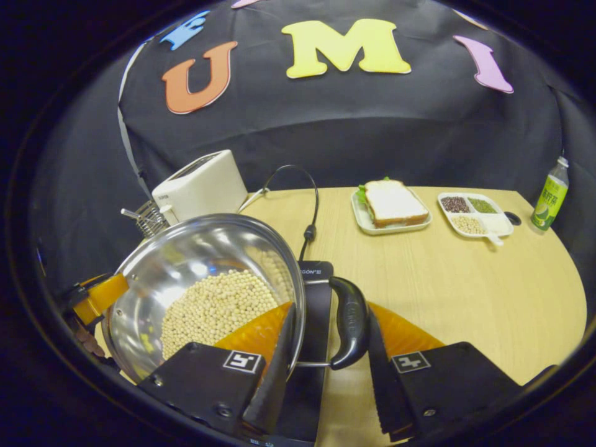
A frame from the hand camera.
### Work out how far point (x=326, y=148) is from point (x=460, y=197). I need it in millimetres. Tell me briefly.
Point (x=460, y=197) lies at a distance from point (x=326, y=148) of about 404 mm.

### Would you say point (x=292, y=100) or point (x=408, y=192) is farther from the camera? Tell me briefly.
Between point (x=292, y=100) and point (x=408, y=192), the greater distance from the camera belongs to point (x=292, y=100).

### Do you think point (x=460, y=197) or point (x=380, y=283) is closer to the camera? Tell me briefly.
Of the two, point (x=460, y=197) and point (x=380, y=283), the one nearest the camera is point (x=380, y=283).

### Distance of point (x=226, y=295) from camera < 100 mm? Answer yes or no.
No.

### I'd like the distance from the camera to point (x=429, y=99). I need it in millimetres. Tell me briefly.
Looking through the camera, point (x=429, y=99) is about 371 mm away.

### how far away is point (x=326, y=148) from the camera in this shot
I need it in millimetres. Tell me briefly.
From where the picture was taken, point (x=326, y=148) is about 556 mm away.

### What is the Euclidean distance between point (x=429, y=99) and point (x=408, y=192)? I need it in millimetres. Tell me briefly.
Point (x=429, y=99) and point (x=408, y=192) are 361 mm apart.

